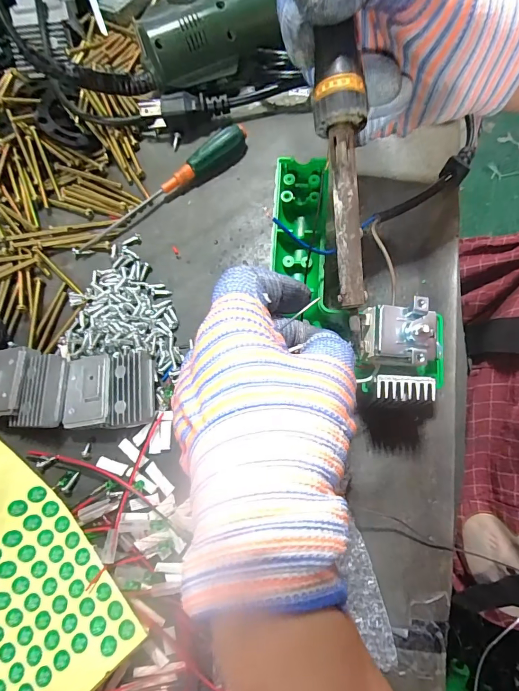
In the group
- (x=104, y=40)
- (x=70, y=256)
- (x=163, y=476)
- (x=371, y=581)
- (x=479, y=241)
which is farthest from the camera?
(x=479, y=241)

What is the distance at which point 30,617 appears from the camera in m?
0.200

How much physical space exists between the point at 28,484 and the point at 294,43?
27.3cm

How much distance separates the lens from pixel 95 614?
19.3cm

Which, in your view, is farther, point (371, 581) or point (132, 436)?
point (132, 436)

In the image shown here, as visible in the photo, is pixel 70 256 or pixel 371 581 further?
pixel 70 256

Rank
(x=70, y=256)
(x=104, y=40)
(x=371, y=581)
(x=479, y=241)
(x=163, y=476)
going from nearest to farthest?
(x=371, y=581)
(x=163, y=476)
(x=70, y=256)
(x=104, y=40)
(x=479, y=241)

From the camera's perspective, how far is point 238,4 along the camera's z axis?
1.005ft

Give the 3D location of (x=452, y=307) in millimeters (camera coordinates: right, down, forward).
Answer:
(132, -24, 245)

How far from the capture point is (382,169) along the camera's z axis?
0.289 m

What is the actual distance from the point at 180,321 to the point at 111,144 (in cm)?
15.8

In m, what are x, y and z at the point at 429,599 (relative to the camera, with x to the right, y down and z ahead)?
(0.097, 0.146, 0.185)

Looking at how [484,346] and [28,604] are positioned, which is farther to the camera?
[484,346]

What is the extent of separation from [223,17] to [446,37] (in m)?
0.192

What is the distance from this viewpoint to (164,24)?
0.994ft

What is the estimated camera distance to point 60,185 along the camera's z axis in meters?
0.319

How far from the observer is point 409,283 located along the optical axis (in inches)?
10.01

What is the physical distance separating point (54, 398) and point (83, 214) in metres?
0.149

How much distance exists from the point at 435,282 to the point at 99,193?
0.857 ft

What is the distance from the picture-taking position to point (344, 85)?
0.179 meters

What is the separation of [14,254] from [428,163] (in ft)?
1.041

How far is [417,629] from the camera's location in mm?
181

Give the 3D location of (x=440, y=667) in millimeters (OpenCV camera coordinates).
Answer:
(101, 181, 176)
